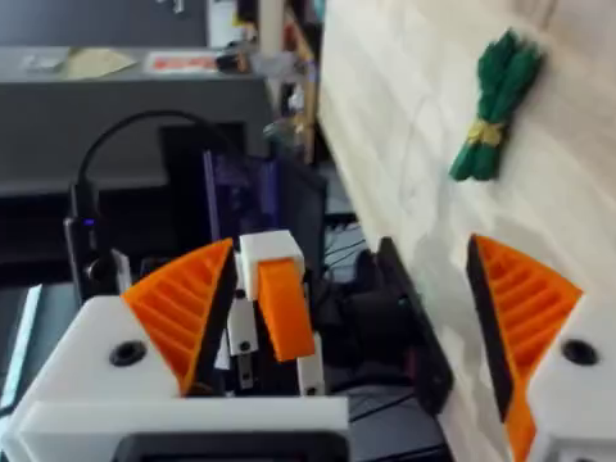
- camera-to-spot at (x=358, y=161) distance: 0.67 meters
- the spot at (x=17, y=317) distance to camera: 2.89 meters
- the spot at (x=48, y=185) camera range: 2.83 meters
